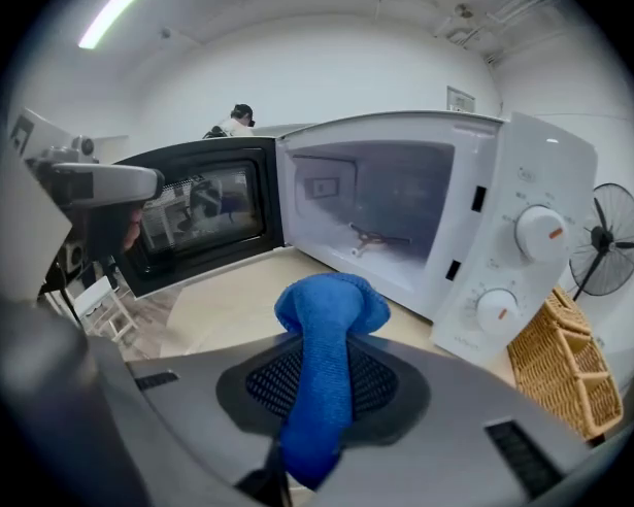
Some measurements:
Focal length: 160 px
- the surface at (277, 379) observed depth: 6.7 cm
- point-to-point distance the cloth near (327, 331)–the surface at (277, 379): 3.9 cm
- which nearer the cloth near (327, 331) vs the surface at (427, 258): the cloth near (327, 331)
